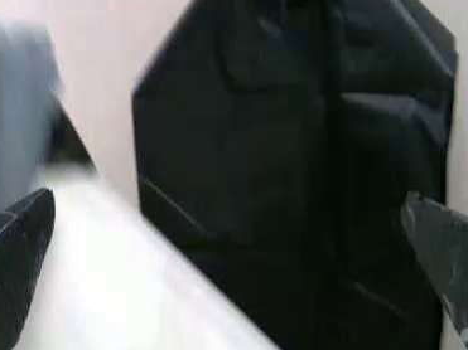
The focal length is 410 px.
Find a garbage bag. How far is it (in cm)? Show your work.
Position in the image: (294, 100)
Endpoints: (137, 165), (445, 184)
Size in the image = √((445 - 137)² + (184 - 165)²) = 309 px
Physical size ≈ 27.2 cm
Depth = focal length · physical size / size in the image = 410 · 27.2 / 309 = 36.1 cm
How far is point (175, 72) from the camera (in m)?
0.407
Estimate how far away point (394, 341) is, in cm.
30.4
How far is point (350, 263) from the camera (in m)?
0.332
